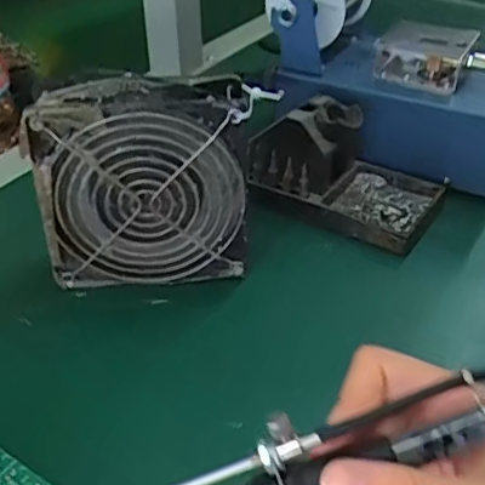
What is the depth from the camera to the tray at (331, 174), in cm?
48.3
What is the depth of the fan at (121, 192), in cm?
40.5
